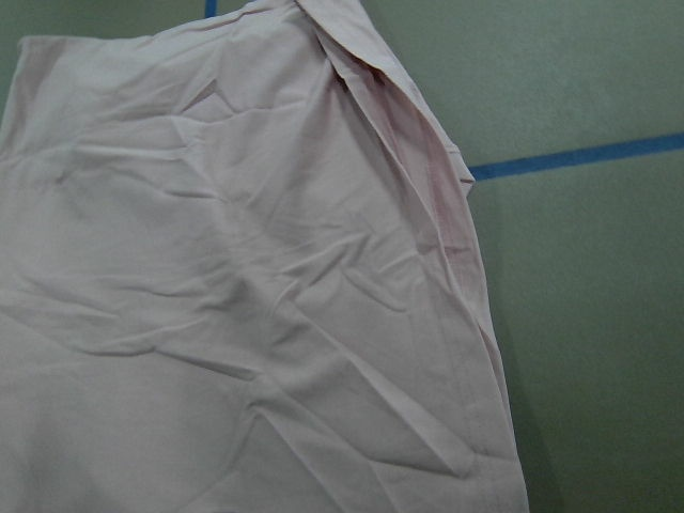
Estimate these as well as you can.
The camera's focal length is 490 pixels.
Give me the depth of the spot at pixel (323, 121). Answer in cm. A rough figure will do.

33 centimeters

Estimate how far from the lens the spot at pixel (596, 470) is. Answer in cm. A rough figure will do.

23 centimeters

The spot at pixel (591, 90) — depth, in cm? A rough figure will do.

29 centimeters

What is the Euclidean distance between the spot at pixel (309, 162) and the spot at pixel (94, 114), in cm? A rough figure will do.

19 centimeters

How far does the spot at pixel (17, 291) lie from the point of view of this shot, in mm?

341 millimeters

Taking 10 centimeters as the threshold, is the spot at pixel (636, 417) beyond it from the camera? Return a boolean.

true

